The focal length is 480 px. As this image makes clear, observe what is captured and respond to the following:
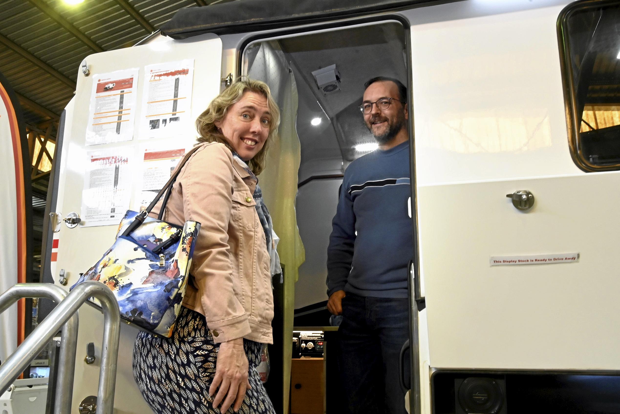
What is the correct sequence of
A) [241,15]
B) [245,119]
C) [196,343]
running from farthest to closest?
[241,15], [245,119], [196,343]

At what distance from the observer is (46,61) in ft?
21.2

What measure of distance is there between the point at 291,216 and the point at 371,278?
0.66 m

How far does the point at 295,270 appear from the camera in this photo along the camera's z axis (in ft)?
10.1

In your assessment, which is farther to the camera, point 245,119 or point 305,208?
point 305,208

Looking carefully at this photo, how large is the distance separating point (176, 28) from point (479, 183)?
1.73m

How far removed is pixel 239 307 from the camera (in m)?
1.35

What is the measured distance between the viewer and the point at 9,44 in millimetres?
5867

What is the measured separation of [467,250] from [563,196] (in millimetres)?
349

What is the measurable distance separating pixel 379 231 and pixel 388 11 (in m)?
1.30

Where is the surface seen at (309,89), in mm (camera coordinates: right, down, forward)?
(-1, -1024, 4160)

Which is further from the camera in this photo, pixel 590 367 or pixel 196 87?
pixel 196 87

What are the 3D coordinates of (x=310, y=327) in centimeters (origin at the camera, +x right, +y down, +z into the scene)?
(0, 99, 390)

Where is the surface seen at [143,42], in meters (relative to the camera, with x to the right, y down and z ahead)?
(-0.92, -0.90, 2.62)

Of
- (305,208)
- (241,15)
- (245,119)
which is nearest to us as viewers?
(245,119)

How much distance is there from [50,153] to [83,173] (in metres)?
6.19

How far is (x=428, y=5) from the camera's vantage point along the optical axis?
213 cm

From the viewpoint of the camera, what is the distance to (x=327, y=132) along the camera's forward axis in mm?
4637

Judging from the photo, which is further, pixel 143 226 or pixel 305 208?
pixel 305 208

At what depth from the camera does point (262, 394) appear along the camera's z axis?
1453 mm

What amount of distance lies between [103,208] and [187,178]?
1123 mm

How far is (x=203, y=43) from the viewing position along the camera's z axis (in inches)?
96.0

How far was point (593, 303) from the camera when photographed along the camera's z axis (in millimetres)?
1506
